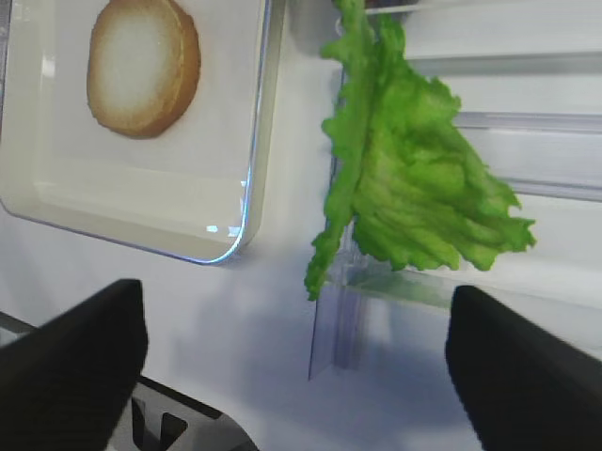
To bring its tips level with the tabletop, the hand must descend 118 mm.
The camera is 223 mm above the tabletop.
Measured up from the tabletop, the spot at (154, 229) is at 0 mm.
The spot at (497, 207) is 76 mm above the tabletop.
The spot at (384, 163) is 67 mm above the tabletop.
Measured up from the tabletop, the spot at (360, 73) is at 90 mm.
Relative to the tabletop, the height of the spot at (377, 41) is 79 mm.
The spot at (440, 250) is 27 mm above the tabletop.
